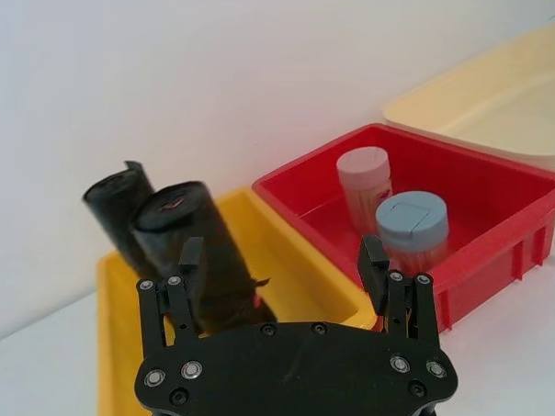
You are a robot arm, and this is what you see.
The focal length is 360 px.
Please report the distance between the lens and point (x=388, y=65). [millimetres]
Around 539 mm

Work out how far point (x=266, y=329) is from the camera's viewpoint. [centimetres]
Around 12 cm

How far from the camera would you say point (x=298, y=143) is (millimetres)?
Around 499 mm

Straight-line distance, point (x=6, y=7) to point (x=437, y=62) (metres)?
Around 0.56 m

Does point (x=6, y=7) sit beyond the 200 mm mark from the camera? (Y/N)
Y

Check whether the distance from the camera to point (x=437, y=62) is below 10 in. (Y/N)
N

